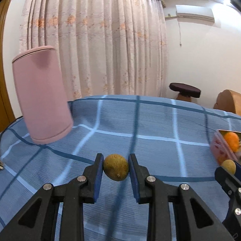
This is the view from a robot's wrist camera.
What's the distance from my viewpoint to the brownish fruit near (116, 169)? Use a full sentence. From where the picture was taken, the brownish fruit near (116, 169) is about 9.9 centimeters away.
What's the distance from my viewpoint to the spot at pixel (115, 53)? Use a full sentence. From where the picture was taken, the spot at pixel (115, 53) is about 112.6 centimeters away.
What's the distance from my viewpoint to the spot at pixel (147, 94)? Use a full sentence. From where the picture was taken, the spot at pixel (147, 94) is about 189.4 centimeters away.
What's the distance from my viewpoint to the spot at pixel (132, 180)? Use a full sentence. From where the picture was taken, the spot at pixel (132, 180) is about 8.5 centimeters away.
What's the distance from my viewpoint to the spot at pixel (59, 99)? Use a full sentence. From where the picture was taken, the spot at pixel (59, 99) is about 23.9 centimeters away.
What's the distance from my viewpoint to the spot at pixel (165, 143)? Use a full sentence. From where the picture was taken, the spot at pixel (165, 143) is about 23.5 centimeters away.
